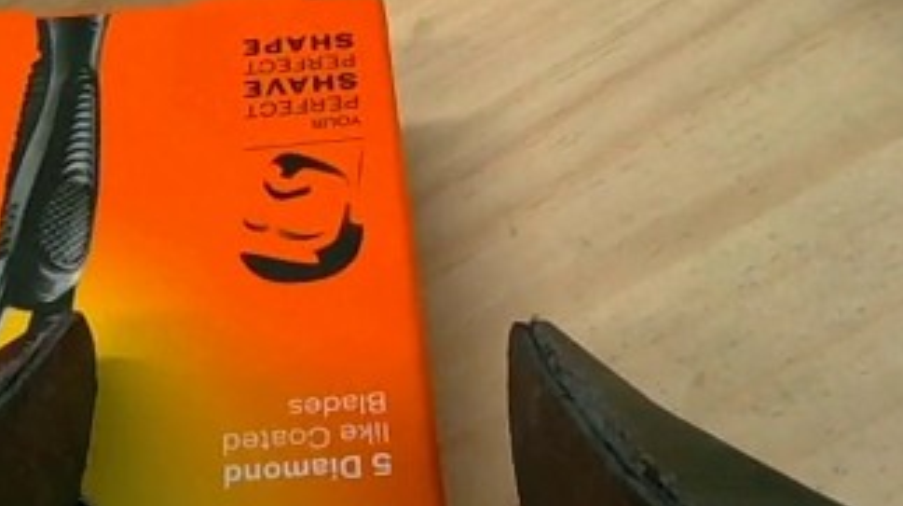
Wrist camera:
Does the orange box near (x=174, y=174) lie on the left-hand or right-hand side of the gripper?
Left.
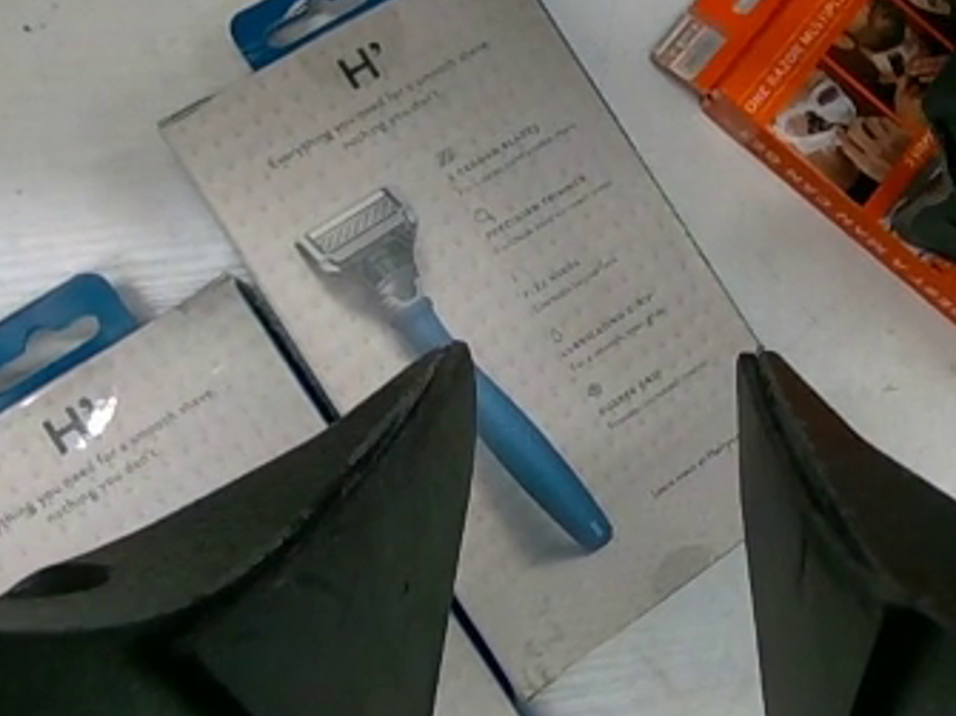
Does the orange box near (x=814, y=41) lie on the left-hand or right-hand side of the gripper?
Right.
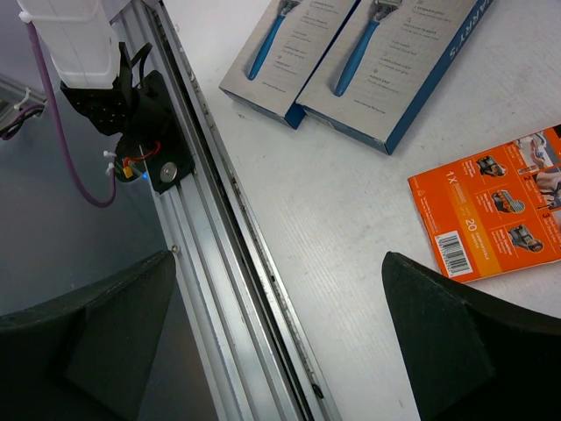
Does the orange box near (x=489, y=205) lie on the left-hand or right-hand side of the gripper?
Right.
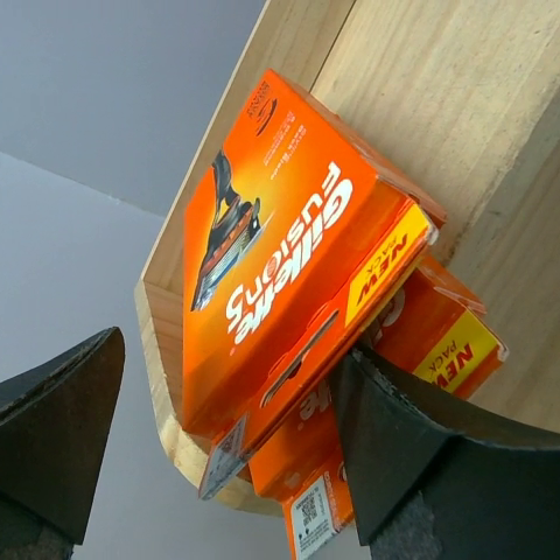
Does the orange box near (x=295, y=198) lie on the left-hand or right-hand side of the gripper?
Right.
